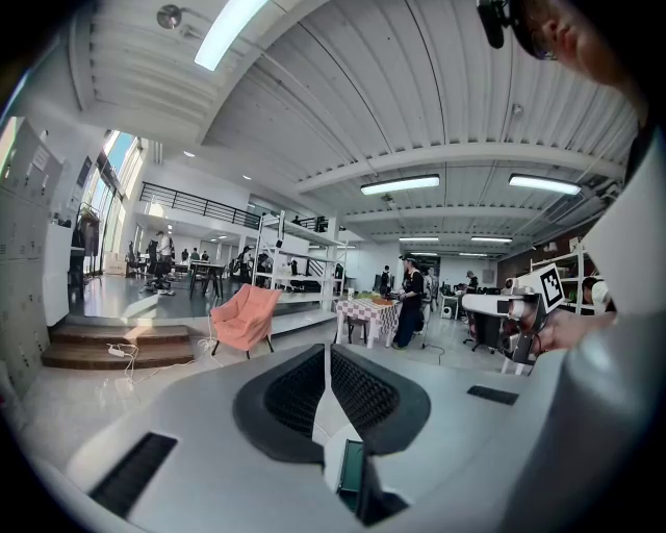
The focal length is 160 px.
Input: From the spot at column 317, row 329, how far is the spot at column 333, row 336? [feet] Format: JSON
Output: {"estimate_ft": 1.3}
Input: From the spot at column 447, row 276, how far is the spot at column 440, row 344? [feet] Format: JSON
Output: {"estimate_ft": 11.1}
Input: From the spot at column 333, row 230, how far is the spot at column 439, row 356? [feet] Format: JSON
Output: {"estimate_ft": 11.7}
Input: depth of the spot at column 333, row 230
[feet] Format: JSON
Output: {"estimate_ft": 13.3}
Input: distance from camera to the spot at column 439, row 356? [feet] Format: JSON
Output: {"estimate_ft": 6.5}
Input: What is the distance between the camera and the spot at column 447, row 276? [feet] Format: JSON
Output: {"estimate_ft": 15.8}
